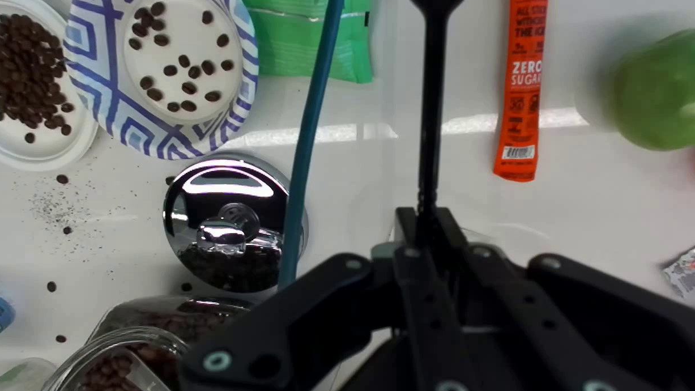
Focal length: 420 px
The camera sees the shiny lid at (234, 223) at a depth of 0.355 m.
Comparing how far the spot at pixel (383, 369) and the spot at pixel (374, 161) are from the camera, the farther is the spot at pixel (374, 161).
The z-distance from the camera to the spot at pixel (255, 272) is 0.372 m.
